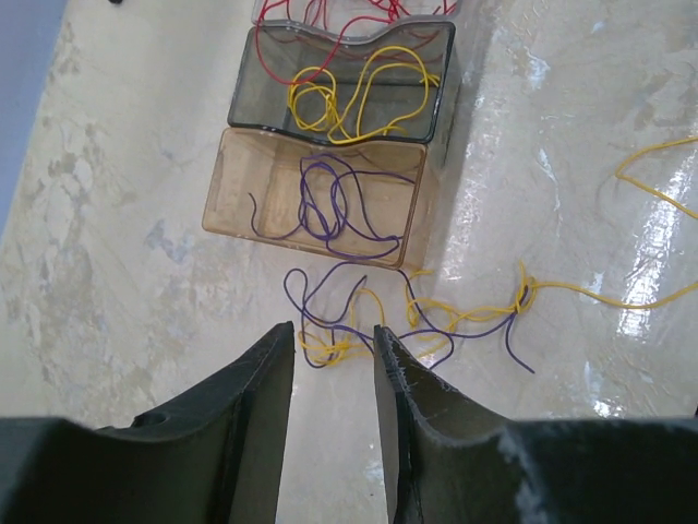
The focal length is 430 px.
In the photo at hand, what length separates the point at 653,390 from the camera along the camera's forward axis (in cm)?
26.1

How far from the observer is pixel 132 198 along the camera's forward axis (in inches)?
17.41

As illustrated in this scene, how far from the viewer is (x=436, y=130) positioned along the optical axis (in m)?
0.27

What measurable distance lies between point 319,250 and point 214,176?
100 millimetres

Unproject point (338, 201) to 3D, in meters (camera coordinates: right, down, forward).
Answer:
(-0.014, -0.053, 0.351)

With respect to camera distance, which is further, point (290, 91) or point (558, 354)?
point (290, 91)

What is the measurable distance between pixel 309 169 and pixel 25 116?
418mm

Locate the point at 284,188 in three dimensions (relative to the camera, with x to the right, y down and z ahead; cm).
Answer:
(-6.3, -6.7, 37.2)

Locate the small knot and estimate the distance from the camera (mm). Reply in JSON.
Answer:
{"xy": [521, 304], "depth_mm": 294}

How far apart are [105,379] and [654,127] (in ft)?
1.71

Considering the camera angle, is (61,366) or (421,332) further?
(61,366)

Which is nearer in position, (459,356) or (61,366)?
(459,356)

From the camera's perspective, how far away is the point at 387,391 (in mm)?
95

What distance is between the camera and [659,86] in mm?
278

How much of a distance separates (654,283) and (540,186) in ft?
0.31

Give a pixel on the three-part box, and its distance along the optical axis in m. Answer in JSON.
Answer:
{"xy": [316, 242], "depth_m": 0.356}

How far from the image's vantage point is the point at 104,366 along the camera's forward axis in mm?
432

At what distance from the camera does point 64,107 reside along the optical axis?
0.50 m

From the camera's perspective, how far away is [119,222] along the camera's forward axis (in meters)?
0.45

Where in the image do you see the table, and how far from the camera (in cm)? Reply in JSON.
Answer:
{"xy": [130, 219], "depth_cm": 43.9}
